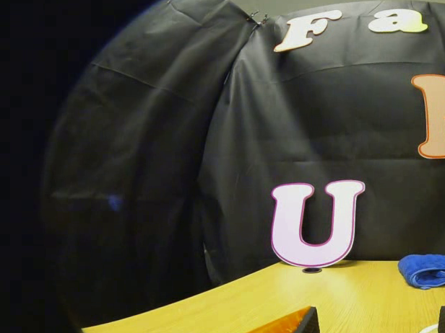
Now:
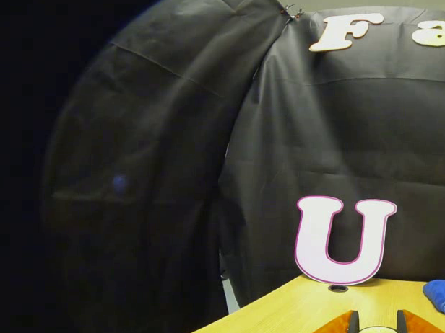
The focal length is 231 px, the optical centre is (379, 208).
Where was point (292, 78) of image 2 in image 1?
[259, 78]
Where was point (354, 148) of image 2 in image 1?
[319, 134]
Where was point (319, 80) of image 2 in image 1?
[285, 77]
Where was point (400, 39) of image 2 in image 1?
[357, 30]
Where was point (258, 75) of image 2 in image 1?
[228, 79]
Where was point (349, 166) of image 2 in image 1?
[317, 151]
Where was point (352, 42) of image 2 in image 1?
[313, 39]
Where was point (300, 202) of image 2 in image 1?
[274, 191]
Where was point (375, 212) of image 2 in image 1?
[344, 193]
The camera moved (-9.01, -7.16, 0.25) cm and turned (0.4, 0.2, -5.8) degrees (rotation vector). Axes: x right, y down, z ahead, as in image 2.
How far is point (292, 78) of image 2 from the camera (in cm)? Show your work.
Match in image 1: (259, 78)
Lens distortion: too large to triangulate
Depth ~ 67.3 cm
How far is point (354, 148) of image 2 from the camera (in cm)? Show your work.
Match in image 1: (319, 134)
Lens distortion: too large to triangulate
Depth ~ 69.3 cm
